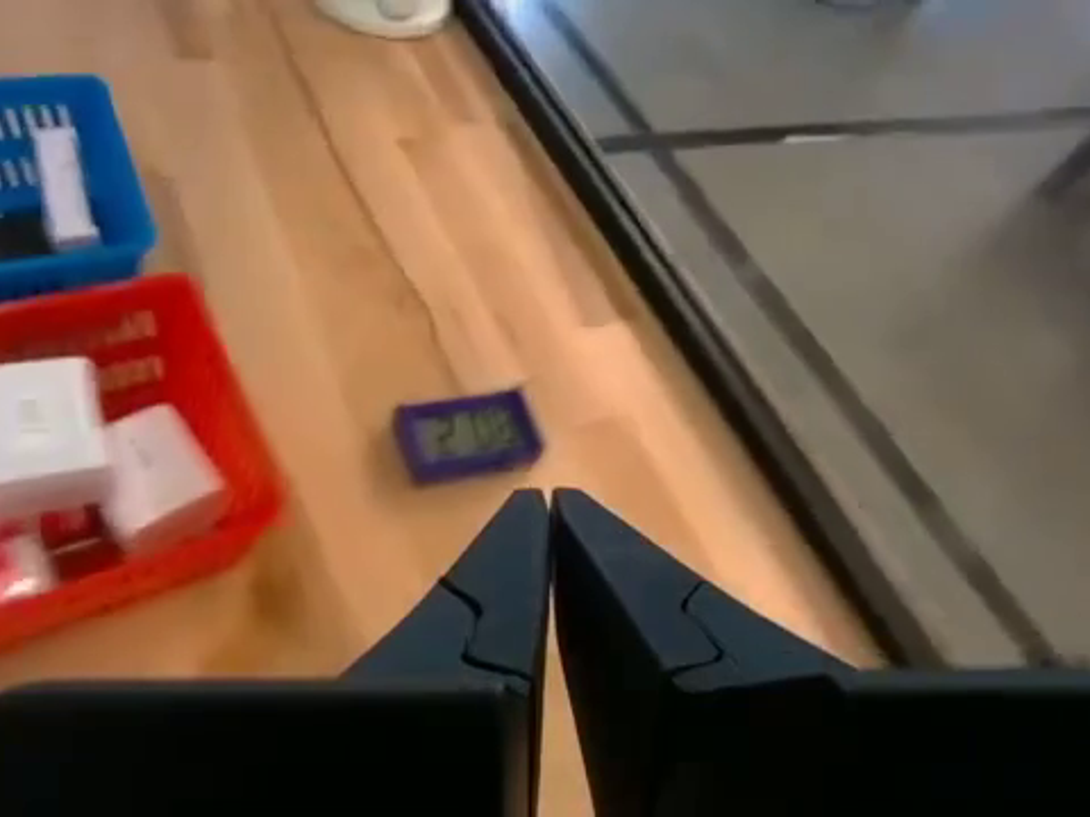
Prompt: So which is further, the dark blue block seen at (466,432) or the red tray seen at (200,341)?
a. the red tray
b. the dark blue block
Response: b

